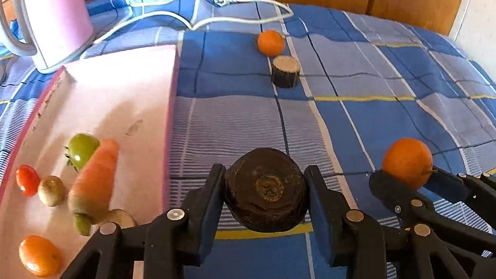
Depth-wise, of the pink-rimmed tray and the green tomato, the nearer is the green tomato.
The estimated width of the dark round fruit at [265, 189] is 3.7 cm.
The dark round fruit at [265, 189] is at a depth of 9.8 cm.
Going straight from the carrot at [91, 191] to the green tomato at [82, 145] covers 6.5 cm.
From the viewpoint of this photo, the carrot is 10.8 cm away.
